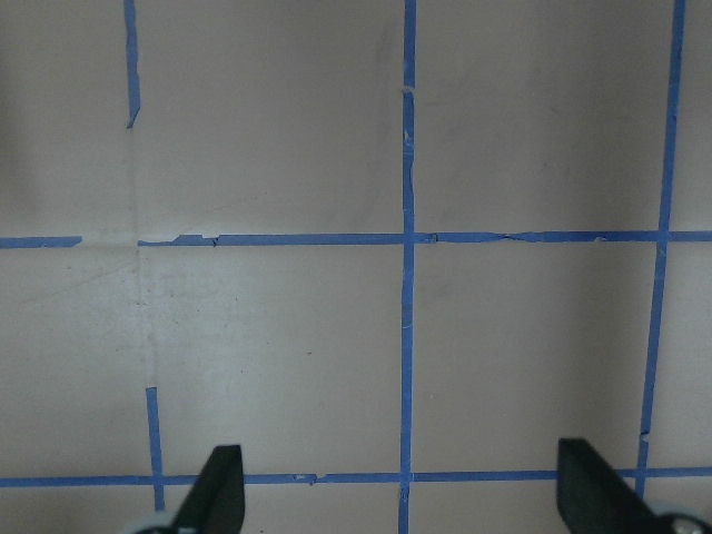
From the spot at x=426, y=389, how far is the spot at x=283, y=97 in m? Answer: Approximately 0.306 meters.
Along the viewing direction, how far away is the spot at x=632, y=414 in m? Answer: Approximately 0.513 meters.
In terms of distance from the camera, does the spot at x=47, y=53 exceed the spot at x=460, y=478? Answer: No.
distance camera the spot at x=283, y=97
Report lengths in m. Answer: Approximately 0.462 meters.
